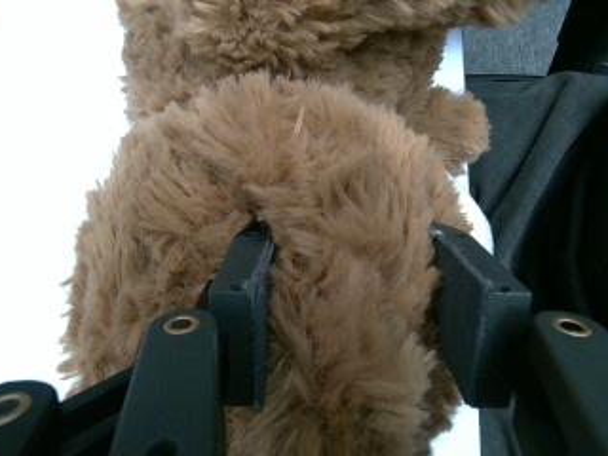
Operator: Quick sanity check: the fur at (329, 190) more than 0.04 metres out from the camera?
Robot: Yes
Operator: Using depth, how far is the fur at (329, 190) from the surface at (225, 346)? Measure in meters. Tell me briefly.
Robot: Taking depth into account, the fur at (329, 190) and the surface at (225, 346) are 0.04 metres apart.
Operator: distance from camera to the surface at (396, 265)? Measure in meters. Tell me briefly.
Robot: The surface at (396, 265) sits 0.08 metres from the camera.
